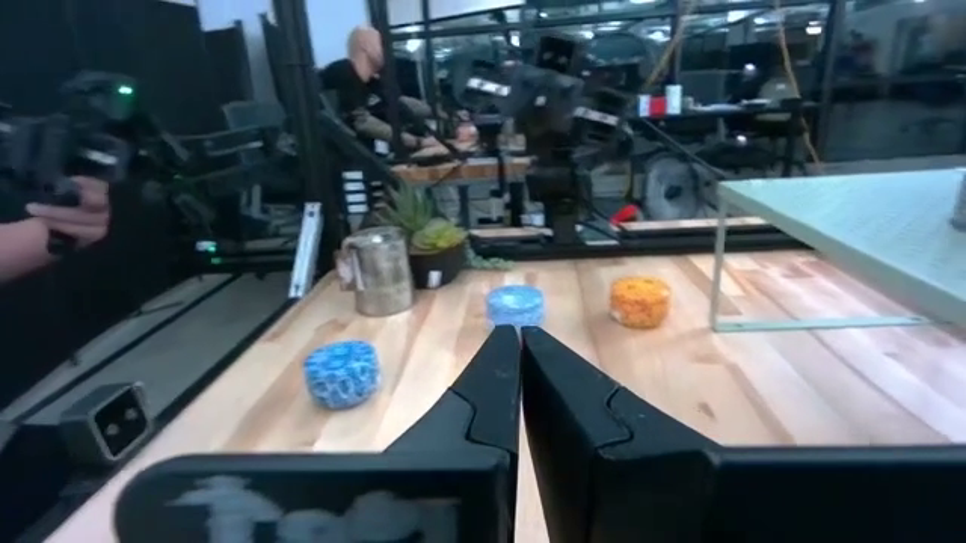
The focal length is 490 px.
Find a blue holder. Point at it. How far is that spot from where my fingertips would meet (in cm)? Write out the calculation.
Where the fingertips would meet: pixel (528, 353), depth ≈ 10.9 cm
Blue holder: pixel (340, 364), depth ≈ 41.3 cm
Forward = object depth - fingertip depth = 41.3 - 10.9 = 30.4 cm
Right of the fingertips ≈ -12.9 cm
Down from the fingertips ≈ 6.1 cm
Distance = √(forward² + right² + down²) = √(30.4² + (-12.9)² + 6.1²) = 33.6 cm
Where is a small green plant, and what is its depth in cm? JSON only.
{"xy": [441, 234], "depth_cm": 66.2}
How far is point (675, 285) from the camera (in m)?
0.614
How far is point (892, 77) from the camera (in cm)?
404.1
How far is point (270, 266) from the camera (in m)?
0.798
